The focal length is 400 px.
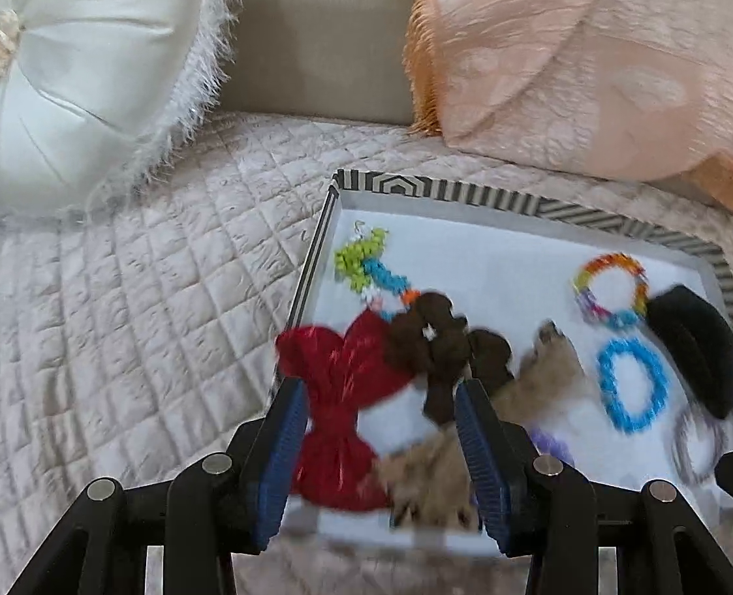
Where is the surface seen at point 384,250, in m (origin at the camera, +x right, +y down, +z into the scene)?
(0.012, -0.032, 0.273)

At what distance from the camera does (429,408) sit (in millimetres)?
208

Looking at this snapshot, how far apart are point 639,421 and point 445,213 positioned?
197 mm

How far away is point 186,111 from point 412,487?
0.294 metres

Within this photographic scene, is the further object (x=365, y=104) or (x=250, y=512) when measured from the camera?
(x=365, y=104)

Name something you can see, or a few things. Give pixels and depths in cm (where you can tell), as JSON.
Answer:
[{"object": "black hair clip", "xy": [697, 349], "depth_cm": 20.2}, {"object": "rainbow bracelet", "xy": [608, 286]}, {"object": "blue bead bracelet", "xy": [631, 382]}, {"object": "peach fringed pillow", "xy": [646, 17], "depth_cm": 21.0}, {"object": "white round cushion", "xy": [71, 42]}, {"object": "red bow", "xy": [342, 389], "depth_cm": 20.0}]

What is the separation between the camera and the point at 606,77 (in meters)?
0.261

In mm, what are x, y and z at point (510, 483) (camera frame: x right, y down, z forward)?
(29, 38, 72)

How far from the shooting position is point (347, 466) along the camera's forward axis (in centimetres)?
18.6

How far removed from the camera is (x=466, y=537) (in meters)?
0.178

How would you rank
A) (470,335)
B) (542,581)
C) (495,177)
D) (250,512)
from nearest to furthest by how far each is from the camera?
1. (542,581)
2. (250,512)
3. (470,335)
4. (495,177)

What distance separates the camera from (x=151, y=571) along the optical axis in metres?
0.163

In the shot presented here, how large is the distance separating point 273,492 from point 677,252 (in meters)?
0.342

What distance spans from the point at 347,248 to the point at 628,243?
0.219 m

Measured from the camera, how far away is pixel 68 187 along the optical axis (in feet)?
0.855

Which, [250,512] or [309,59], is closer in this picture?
[250,512]

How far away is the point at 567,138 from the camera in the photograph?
12.03 inches

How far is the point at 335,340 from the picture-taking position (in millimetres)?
211
